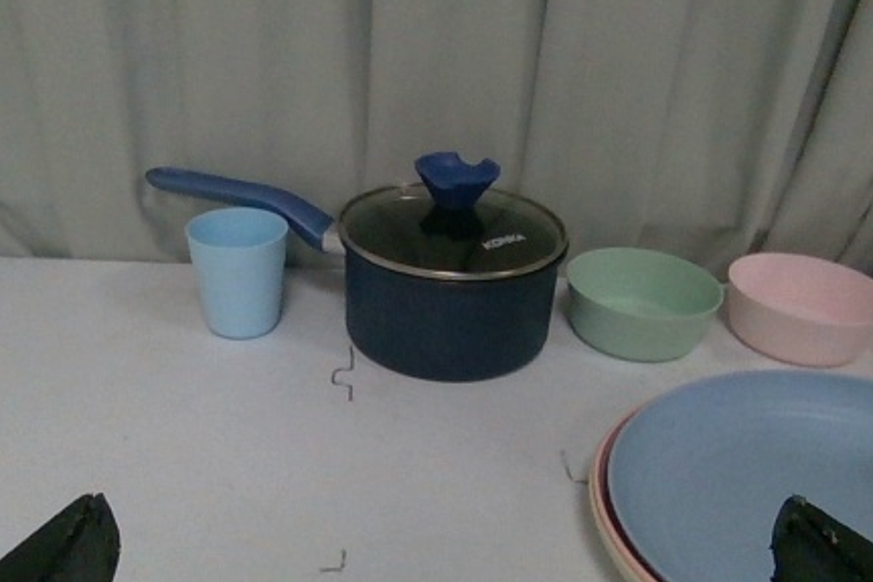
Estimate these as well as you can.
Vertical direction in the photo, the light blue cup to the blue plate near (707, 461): down.
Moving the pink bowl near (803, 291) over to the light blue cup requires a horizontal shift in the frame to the left.
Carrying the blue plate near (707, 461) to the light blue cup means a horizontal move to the left in the frame.
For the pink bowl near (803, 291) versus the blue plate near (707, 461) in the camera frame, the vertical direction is up.
